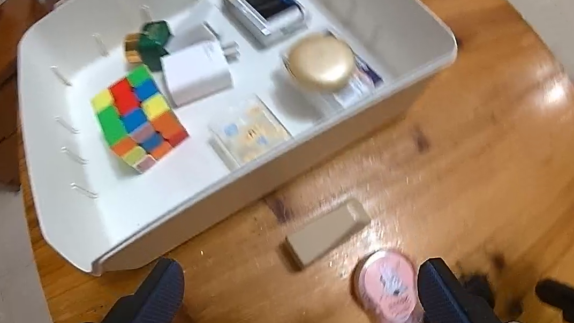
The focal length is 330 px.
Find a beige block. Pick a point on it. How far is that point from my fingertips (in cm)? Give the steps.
Where the fingertips would meet: pixel (297, 259), depth ≈ 13.1 cm
Beige block: pixel (324, 233), depth ≈ 21.1 cm
Ahead = object depth − fingertip depth = 21.1 − 13.1 = 8.0 cm
Right of the fingertips ≈ 1.7 cm
Down from the fingertips ≈ 0.4 cm
Straight-line distance = √(ahead² + right² + down²) = √(8.0² + 1.7² + 0.4²) = 8.2 cm
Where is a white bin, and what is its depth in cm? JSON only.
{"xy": [409, 29], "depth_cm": 24.7}
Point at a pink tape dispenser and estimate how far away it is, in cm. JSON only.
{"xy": [387, 297], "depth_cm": 21.9}
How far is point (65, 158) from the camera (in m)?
0.227
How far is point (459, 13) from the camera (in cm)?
34.2
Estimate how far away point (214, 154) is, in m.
0.268
